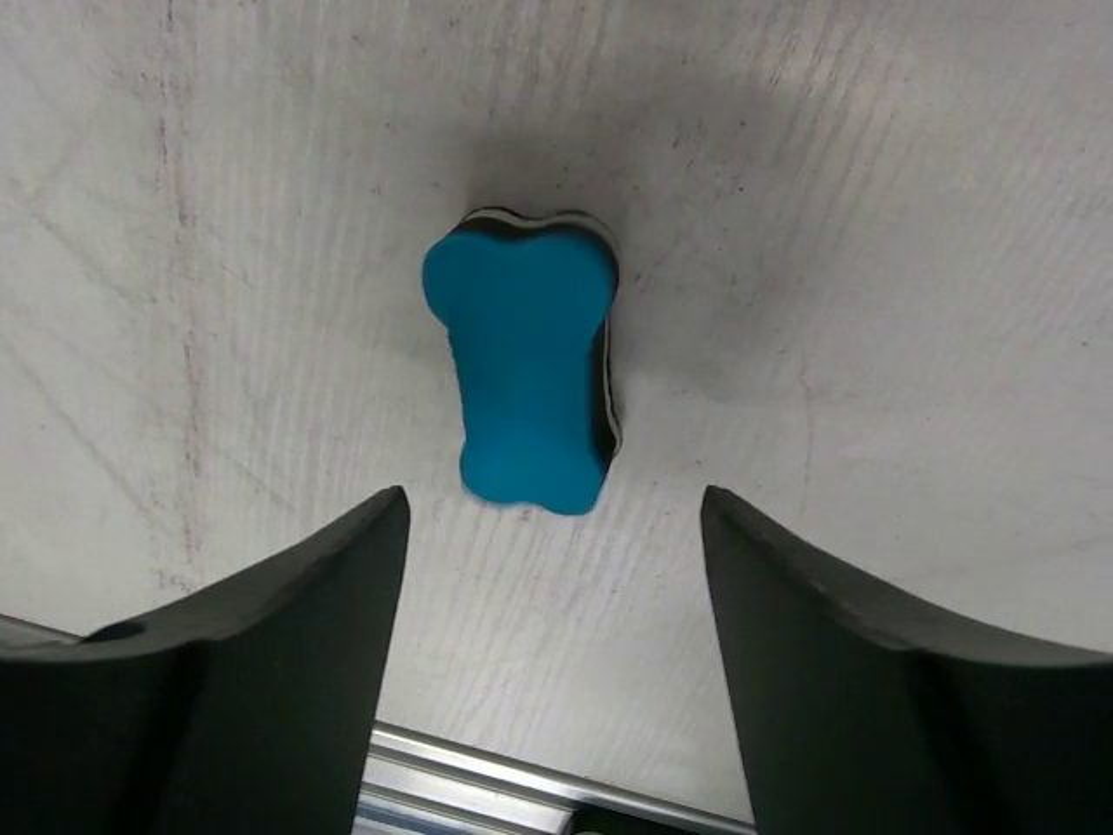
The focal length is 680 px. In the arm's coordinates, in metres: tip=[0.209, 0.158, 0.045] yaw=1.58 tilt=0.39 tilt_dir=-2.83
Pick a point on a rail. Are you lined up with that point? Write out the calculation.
Rail: at (522, 783)
Where the gripper would land: (563, 455)
Offset right in the picture: about -0.020 m
Offset up in the picture: about -0.176 m
Picture right, in the arm's axes = (cos(yaw), sin(yaw)) = (cos(1.58), sin(1.58)) = (-0.009, 1.000)
Picture up, in the arm's axes = (-sin(yaw), cos(yaw)) = (-1.000, -0.009)
Move = offset right * picture right + offset up * picture up = -0.020 * (-0.009, 1.000) + (-0.176) * (-1.000, -0.009) = (0.176, -0.018) m
New position = tip + move = (0.209, 0.158) + (0.176, -0.018) = (0.385, 0.140) m
Distance to move = sqrt(0.176^2 + (-0.018)^2) = 0.177 m
Lined up (within 0.02 m)? 0.177 >= 0.02, so no
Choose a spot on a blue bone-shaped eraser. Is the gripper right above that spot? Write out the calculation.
Blue bone-shaped eraser: at (522, 376)
Where the gripper would land: (563, 455)
Offset right in the picture: about -0.009 m
Offset up in the picture: about 0.021 m
Picture right, in the arm's axes = (cos(yaw), sin(yaw)) = (cos(1.58), sin(1.58)) = (-0.009, 1.000)
Picture up, in the arm's axes = (-sin(yaw), cos(yaw)) = (-1.000, -0.009)
Move = offset right * picture right + offset up * picture up = -0.009 * (-0.009, 1.000) + 0.021 * (-1.000, -0.009) = (-0.021, -0.009) m
New position = tip + move = (0.209, 0.158) + (-0.021, -0.009) = (0.188, 0.149) m
Distance to move = sqrt((-0.021)^2 + (-0.009)^2) = 0.023 m
Lined up (within 0.02 m)? 0.023 >= 0.02, so no
